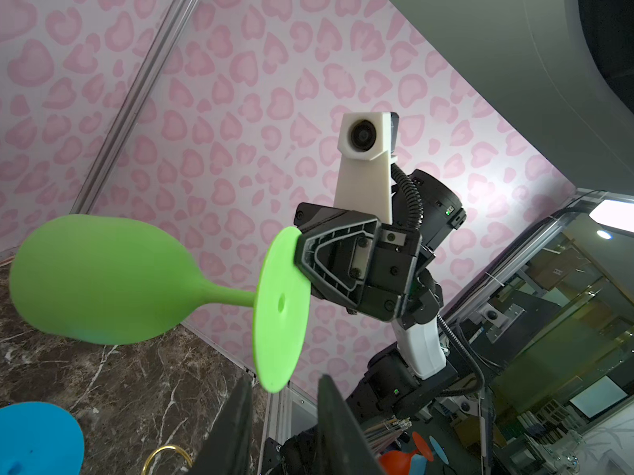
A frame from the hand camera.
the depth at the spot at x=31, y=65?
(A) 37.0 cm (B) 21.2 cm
(A) 37.0 cm
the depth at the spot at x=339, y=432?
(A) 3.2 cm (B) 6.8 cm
(B) 6.8 cm
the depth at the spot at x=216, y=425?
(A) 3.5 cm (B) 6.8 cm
(B) 6.8 cm
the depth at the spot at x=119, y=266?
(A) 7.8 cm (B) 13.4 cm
(B) 13.4 cm
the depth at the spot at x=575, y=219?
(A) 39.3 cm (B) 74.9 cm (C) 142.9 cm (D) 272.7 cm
(B) 74.9 cm
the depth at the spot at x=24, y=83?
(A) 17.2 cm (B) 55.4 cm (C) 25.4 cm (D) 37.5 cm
(D) 37.5 cm
